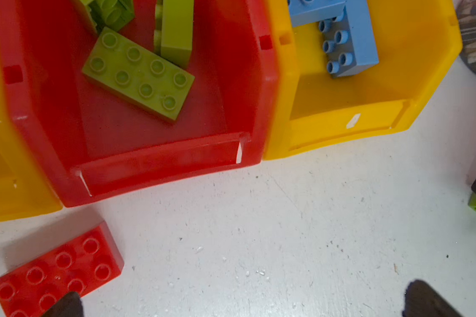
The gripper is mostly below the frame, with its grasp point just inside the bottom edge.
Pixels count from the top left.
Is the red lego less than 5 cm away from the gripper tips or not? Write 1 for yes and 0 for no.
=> 0
